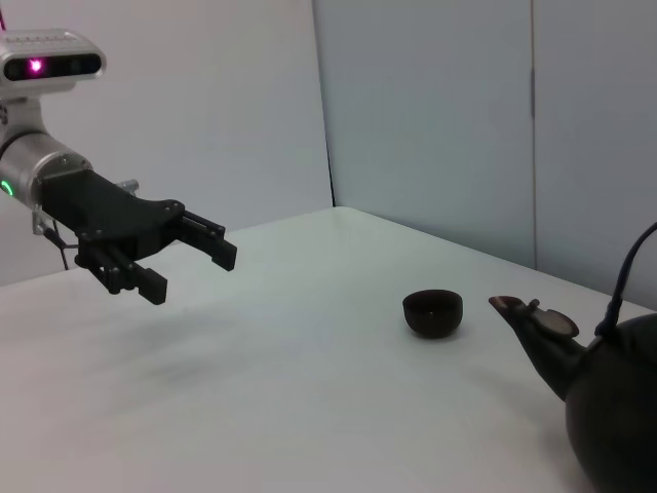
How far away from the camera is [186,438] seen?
429mm

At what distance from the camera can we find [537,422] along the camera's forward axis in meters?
0.405

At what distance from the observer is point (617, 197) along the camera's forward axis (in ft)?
1.871

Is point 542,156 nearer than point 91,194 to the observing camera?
No

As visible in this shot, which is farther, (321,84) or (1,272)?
(321,84)

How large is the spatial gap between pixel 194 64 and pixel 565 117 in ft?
1.614

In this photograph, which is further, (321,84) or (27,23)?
(321,84)

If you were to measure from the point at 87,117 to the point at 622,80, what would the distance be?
0.613 m

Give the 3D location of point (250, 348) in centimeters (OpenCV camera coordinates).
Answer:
(-7.4, 8.9, 54.6)

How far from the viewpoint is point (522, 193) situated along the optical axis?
2.198ft

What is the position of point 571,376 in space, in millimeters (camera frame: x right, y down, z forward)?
(125, 68, 334)

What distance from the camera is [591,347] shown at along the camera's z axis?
0.332 m

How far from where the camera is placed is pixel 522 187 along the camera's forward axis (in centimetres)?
66.7

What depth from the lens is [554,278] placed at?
62.4 cm

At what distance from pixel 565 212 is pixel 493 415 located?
0.285 meters

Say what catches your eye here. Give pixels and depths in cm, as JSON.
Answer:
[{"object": "teacup", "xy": [433, 311], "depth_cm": 53.0}]

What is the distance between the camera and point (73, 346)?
0.592 metres

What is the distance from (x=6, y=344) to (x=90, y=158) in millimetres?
284
